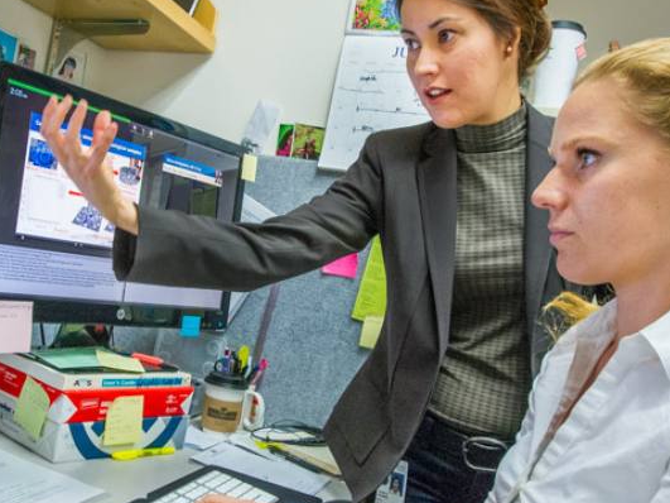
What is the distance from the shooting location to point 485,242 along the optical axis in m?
1.04

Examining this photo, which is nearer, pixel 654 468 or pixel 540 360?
pixel 654 468

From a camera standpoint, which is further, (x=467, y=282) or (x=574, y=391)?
(x=467, y=282)

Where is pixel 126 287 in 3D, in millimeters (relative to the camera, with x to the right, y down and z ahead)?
(-350, 60, 1073)

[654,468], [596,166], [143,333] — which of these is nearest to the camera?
[654,468]

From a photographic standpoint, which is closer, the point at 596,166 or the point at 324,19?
the point at 596,166

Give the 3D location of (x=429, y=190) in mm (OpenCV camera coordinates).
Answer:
(148, -96, 1045)

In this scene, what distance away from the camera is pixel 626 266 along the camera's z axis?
0.63m

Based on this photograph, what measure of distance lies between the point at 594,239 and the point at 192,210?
774 millimetres

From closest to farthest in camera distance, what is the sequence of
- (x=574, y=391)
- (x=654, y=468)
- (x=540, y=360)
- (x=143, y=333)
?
1. (x=654, y=468)
2. (x=574, y=391)
3. (x=540, y=360)
4. (x=143, y=333)

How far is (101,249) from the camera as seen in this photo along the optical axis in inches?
40.1

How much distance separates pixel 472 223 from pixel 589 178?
1.40 feet

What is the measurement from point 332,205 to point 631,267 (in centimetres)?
50

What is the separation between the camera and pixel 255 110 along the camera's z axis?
1523mm

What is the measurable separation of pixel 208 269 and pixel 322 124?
2.32ft

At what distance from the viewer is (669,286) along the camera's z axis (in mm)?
627

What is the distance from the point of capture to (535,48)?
1.10 meters

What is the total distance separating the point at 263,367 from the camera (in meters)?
1.32

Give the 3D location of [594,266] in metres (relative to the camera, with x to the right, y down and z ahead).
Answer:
(0.25, 0.01, 0.64)

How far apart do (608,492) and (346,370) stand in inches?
32.0

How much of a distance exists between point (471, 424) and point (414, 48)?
59 centimetres

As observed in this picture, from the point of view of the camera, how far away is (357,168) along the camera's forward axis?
109 centimetres

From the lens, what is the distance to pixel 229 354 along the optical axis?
1219 mm
